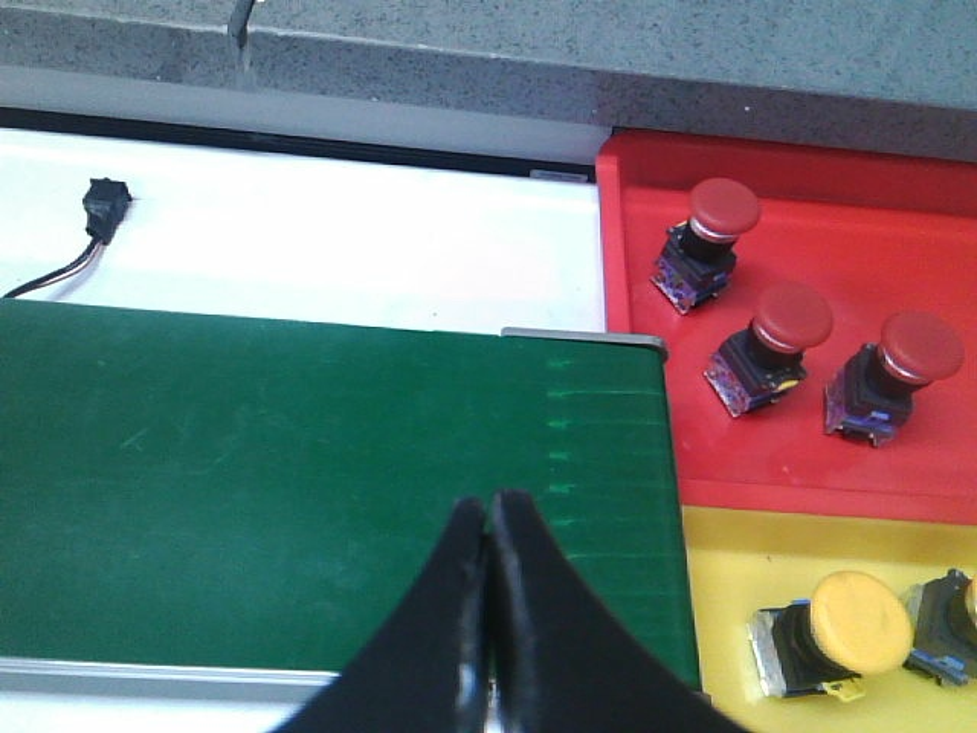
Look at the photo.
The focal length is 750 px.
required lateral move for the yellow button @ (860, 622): right
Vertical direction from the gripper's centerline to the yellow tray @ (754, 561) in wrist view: down
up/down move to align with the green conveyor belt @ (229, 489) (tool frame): down by 0.086m
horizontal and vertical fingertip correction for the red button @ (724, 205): right by 0.120m and up by 0.003m
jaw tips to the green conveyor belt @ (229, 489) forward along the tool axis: 0.162m
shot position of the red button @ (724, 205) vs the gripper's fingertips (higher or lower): higher
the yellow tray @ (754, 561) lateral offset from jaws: right by 0.128m
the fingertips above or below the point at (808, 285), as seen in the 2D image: below
